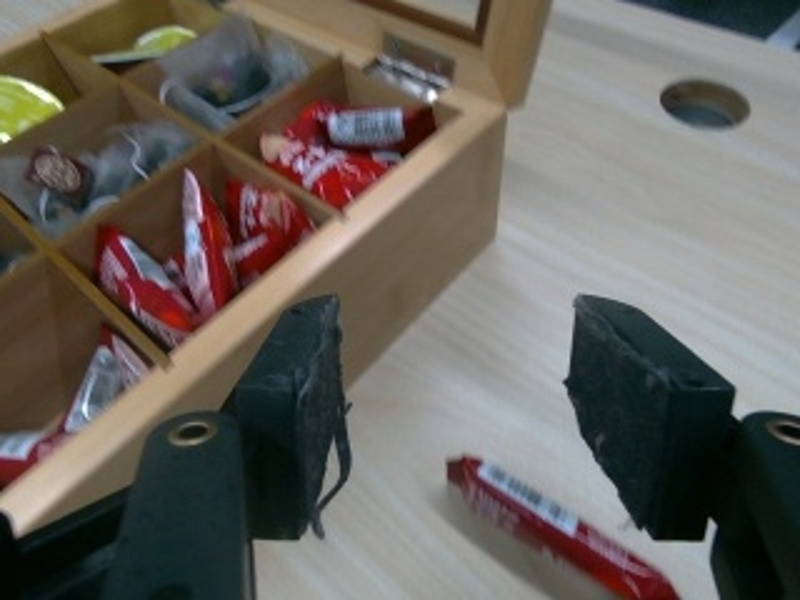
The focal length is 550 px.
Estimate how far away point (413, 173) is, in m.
0.19
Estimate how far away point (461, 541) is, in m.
0.19
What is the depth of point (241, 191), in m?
0.20
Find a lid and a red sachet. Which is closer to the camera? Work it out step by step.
Lid: pixel (481, 31), depth ≈ 20.3 cm
Red sachet: pixel (501, 496), depth ≈ 17.2 cm
Comparison: 17.2 < 20.3
Answer: red sachet
